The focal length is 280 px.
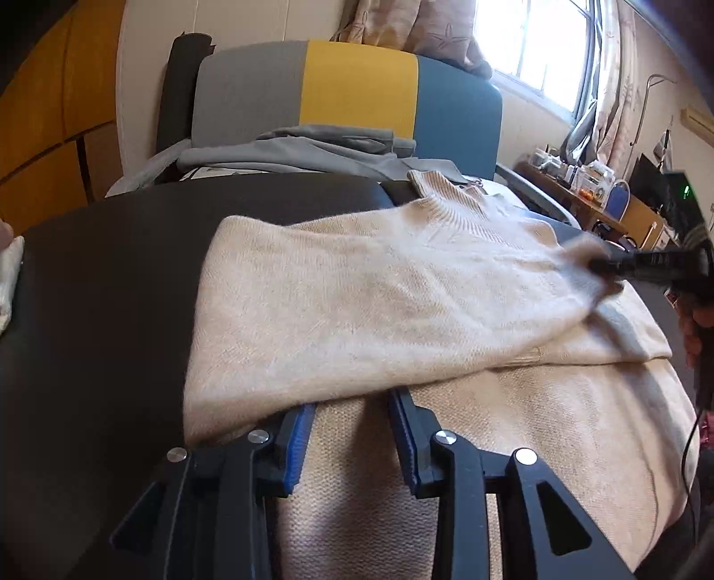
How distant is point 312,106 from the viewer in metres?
0.676

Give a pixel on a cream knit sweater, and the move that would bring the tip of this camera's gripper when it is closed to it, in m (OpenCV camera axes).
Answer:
(357,304), offset (0.004, -0.038, 0.016)

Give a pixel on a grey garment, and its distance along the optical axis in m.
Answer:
(304,152), 0.608 m

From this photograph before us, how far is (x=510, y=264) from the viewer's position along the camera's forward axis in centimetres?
20.9

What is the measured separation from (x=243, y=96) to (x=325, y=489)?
0.972 metres

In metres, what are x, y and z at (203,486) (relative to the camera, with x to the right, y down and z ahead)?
(-0.042, 0.050, 0.058)

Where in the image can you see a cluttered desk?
(594, 192)

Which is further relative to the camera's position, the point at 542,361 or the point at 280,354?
the point at 542,361

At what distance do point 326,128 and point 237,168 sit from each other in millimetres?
281

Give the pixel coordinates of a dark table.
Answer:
[98,286]

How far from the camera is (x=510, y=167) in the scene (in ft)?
3.753

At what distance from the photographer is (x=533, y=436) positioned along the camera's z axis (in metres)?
0.108

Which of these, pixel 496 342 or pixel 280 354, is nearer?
pixel 280 354

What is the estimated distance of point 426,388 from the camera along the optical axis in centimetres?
12.1

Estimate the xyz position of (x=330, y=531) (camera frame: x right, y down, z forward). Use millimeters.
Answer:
(-7, 78, 74)

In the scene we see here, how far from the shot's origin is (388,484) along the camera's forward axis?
0.291ft

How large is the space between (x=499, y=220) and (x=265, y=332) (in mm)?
321

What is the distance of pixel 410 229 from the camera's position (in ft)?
0.742

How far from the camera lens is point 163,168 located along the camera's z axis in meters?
0.533

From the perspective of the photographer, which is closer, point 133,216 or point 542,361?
point 542,361

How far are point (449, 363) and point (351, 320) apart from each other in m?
0.052
